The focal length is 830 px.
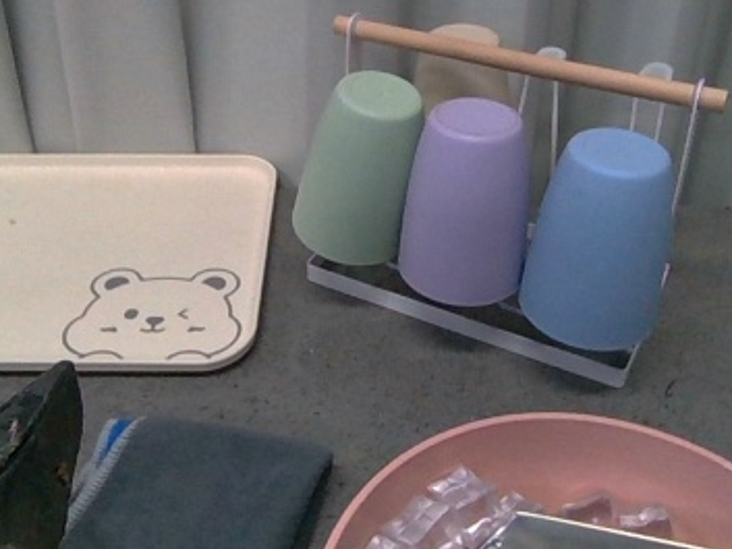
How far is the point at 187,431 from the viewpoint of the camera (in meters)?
0.451

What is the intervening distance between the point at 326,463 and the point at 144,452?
9.7 cm

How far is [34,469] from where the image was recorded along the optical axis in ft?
0.285

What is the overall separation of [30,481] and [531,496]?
12.01 inches

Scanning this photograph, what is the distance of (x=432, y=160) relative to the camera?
0.460m

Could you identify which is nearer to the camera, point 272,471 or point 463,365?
point 272,471

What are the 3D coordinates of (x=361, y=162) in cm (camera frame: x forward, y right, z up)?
(48.4, -0.3, 6.6)

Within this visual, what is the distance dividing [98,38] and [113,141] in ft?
0.342

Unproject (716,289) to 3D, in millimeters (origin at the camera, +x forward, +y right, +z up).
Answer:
(607, 253, -10)

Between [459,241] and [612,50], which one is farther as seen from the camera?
[612,50]

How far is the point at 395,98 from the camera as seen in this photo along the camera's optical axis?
482 millimetres

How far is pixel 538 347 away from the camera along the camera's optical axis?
525mm

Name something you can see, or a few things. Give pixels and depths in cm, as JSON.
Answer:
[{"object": "pink bowl", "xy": [604, 458], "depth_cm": 36.1}]

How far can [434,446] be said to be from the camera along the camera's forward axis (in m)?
0.343

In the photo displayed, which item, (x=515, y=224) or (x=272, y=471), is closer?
(x=272, y=471)

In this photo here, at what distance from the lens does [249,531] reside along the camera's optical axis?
400 millimetres

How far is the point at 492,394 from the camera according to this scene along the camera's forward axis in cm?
51.0

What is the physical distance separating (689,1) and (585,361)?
296mm
